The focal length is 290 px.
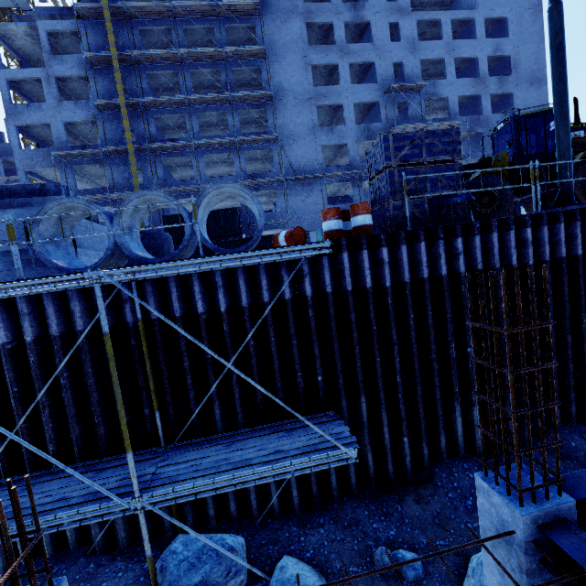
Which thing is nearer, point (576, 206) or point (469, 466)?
point (469, 466)

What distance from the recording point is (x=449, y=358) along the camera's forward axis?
24.8 feet

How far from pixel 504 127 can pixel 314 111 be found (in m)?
22.3

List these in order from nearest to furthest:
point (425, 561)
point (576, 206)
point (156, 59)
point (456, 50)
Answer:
point (425, 561) → point (576, 206) → point (156, 59) → point (456, 50)

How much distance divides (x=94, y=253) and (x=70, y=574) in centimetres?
974

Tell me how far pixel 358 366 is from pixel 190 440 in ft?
13.9

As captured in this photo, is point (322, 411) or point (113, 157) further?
point (113, 157)

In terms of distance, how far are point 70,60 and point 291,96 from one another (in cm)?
2049

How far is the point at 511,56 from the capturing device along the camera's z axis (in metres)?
32.8

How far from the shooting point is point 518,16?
32.6m

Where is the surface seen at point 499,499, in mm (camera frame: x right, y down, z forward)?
(2169, 2169, 3078)

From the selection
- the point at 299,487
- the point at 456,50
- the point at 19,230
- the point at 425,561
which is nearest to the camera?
the point at 425,561

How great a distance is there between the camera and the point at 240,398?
22.5 feet

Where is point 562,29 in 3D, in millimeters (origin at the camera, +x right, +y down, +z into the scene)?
(7542, -7363, 8195)

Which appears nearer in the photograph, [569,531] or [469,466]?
[569,531]

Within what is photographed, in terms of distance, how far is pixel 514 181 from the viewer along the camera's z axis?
1105 cm

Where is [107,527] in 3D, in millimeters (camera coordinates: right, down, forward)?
(-4242, 5373, 6703)

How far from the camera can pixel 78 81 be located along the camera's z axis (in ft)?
93.4

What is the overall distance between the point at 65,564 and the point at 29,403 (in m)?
3.53

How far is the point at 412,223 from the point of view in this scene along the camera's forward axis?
26.2ft

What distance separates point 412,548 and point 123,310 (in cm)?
800

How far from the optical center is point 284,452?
5805mm

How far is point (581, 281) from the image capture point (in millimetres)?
7949
